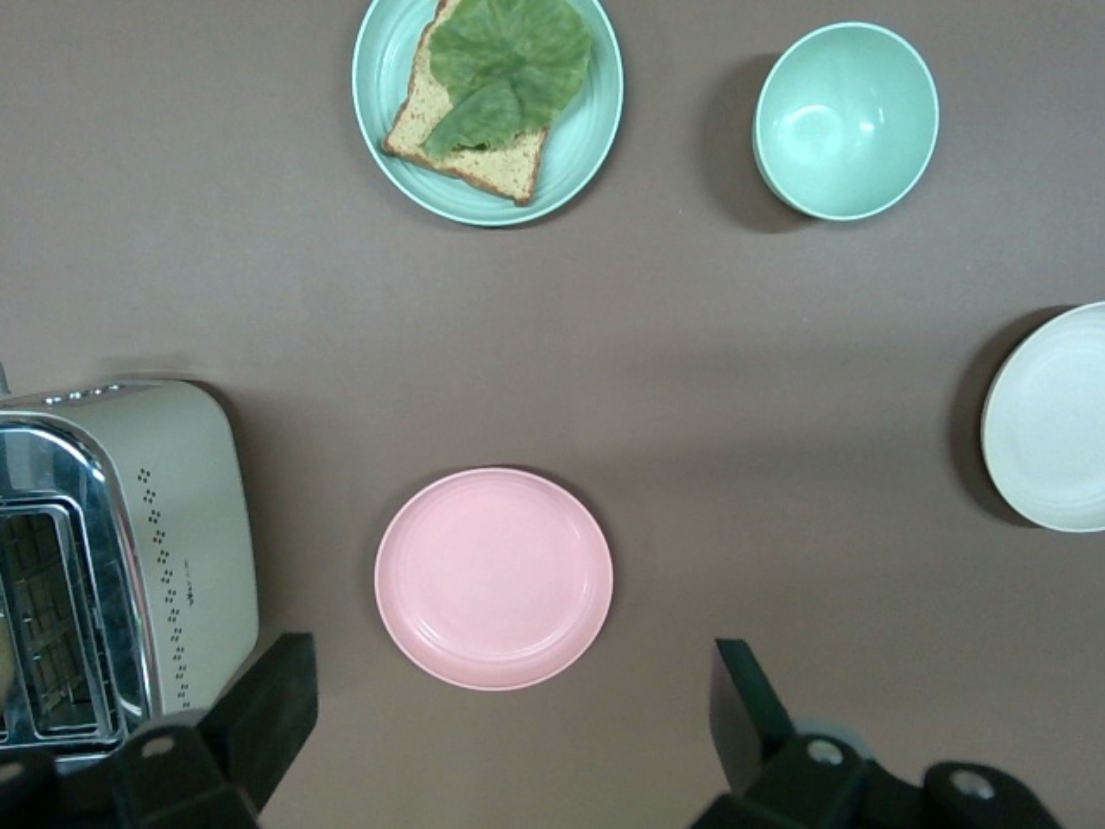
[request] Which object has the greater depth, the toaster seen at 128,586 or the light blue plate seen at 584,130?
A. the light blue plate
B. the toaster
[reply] A
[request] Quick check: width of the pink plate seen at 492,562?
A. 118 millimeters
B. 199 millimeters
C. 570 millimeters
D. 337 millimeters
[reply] B
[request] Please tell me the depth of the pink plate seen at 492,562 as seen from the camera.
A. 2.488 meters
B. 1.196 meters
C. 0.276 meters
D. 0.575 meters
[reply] D
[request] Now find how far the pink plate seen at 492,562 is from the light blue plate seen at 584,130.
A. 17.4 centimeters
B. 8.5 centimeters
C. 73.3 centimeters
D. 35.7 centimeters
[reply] D
